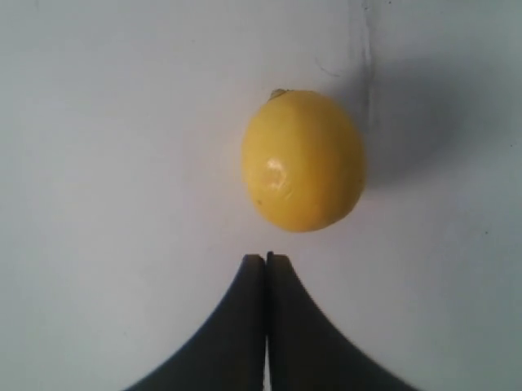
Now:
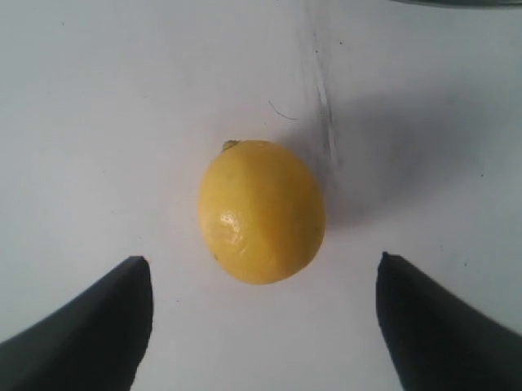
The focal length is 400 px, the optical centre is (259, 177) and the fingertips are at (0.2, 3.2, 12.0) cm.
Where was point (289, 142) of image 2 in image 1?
[330, 98]
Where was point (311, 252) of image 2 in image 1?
[352, 203]
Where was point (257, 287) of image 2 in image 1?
[295, 236]
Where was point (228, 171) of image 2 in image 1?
[278, 118]
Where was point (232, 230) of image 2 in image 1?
[279, 174]
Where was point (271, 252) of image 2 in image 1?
[315, 199]
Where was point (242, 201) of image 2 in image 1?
[291, 147]
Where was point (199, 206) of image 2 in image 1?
[245, 152]
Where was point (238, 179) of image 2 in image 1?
[288, 126]
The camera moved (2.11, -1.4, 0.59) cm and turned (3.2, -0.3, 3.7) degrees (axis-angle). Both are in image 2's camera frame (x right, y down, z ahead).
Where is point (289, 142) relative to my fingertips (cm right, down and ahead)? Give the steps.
In image 1: (330, 98)
Lens distortion: small
With the camera's turn undone = (330, 98) rotated by (-3.2, 0.3, -3.7) degrees = (327, 116)
Disparity in x = 327 − 289 = 38 px
Pixels from centre = 327 − 259 = 68 px
Depth = (focal length × move right − pixels from centre × move ahead) ÷ disparity = (400 × 2.11 − 68 × 0.59) ÷ 38 = (844 − 40.12) ÷ 38 = 803.88 ÷ 38 = 21.2 cm
Right of the camera = (x − centre x) × depth ÷ focal length = (289 − 259) × 21.2 ÷ 400 = 1.6 cm
Down from the camera = (y − centre y) × depth ÷ focal length = (142 − 177) × 21.2 ÷ 400 = -1.9 cm
From the fingertips = (right, down, depth) − fingertips = (1.6, -1.9, 21.2) − (0.2, 3.2, 12.0) = (1.4, -5.1, 9.2) cm
Would closing now pinch that exact spot? no
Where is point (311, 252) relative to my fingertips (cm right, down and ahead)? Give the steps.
In image 1: (352, 203)
Lens distortion: small
With the camera's turn undone = (352, 203) rotated by (-3.2, 0.3, -3.7) degrees = (357, 219)
Disparity in x = 357 − 311 = 46 px
Pixels from centre = 357 − 259 = 98 px
Depth = (focal length × move right − pixels from centre × move ahead) ÷ disparity = (400 × 2.11 − 98 × 0.59) ÷ 46 = (844 − 57.82) ÷ 46 = 786.18 ÷ 46 = 17.1 cm
Right of the camera = (x − centre x) × depth ÷ focal length = (311 − 259) × 17.1 ÷ 400 = 2.2 cm
Down from the camera = (y − centre y) × depth ÷ focal length = (252 − 177) × 17.1 ÷ 400 = 3.2 cm
From the fingertips = (right, down, depth) − fingertips = (2.2, 3.2, 17.1) − (0.2, 3.2, 12.0) = (2.0, 0.0, 5.1) cm
Would closing now pinch that exact spot? no
